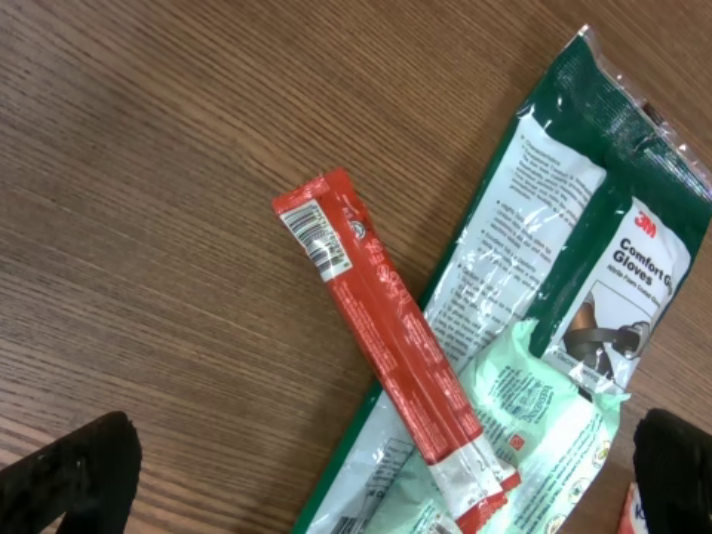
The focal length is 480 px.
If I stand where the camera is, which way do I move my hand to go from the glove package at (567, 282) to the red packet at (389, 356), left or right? left
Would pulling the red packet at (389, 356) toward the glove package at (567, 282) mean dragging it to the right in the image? yes
